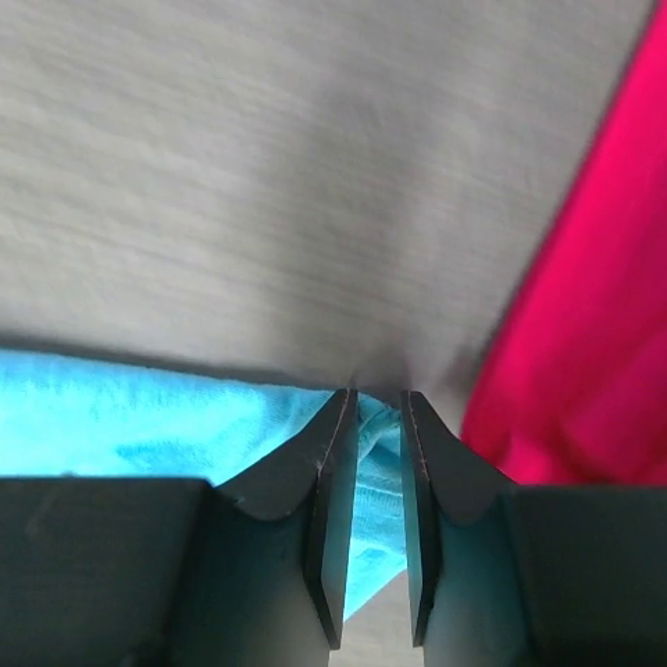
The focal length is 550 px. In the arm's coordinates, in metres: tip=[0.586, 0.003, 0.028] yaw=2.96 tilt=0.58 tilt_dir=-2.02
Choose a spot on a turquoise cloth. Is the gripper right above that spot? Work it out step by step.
Turquoise cloth: at (20, 413)
Going straight down, the gripper lands at: (374, 395)
Gap right in the picture ~ -0.088 m
Gap up in the picture ~ 0.003 m
Picture right, in the arm's axes = (cos(yaw), sin(yaw)) = (cos(2.96), sin(2.96)) = (-0.984, 0.181)
Picture up, in the arm's axes = (-sin(yaw), cos(yaw)) = (-0.181, -0.984)
Move = gap right * picture right + gap up * picture up = -0.088 * (-0.984, 0.181) + 0.003 * (-0.181, -0.984) = (0.086, -0.019) m
Goal = tip + move = (0.586, 0.003) + (0.086, -0.019) = (0.672, -0.016) m
Distance to move = sqrt(0.086**2 + (-0.019)**2) = 0.088 m
Lined up (within 0.02 m)? 0.088 >= 0.02, so no
